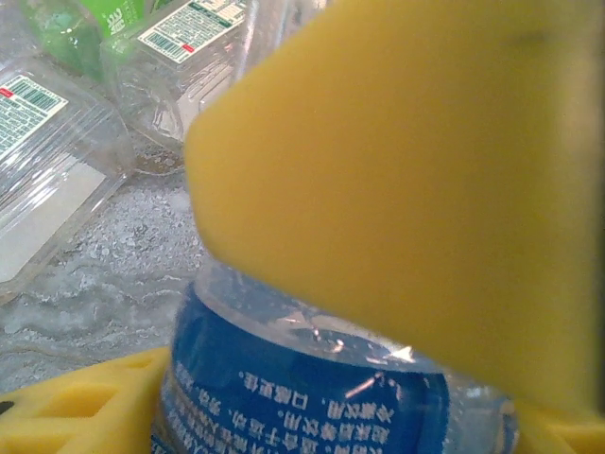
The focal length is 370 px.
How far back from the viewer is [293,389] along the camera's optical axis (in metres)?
0.058

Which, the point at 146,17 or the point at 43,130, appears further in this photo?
the point at 146,17

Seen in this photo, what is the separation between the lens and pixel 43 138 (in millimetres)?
152

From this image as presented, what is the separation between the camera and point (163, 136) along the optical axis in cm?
23.2

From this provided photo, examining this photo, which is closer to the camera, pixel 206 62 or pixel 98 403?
pixel 98 403

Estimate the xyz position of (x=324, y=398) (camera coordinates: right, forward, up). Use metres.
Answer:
(0.003, 0.057, -0.027)

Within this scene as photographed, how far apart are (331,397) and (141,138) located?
21.6 cm

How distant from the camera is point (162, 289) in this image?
19.1 cm

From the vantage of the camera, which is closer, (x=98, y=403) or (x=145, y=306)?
(x=98, y=403)

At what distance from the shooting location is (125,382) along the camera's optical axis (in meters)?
0.069

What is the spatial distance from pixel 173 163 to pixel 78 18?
8.6 centimetres

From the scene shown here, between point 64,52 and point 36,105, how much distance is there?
55 mm

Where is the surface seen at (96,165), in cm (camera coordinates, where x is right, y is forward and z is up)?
(-12.1, 21.2, 3.6)

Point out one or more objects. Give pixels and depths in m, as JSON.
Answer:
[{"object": "blue-label bottle", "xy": [312, 398], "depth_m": 0.057}]

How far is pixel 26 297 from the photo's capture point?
176mm

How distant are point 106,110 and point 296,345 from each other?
158 millimetres

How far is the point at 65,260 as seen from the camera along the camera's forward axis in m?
0.187

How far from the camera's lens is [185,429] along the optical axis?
6.3 cm
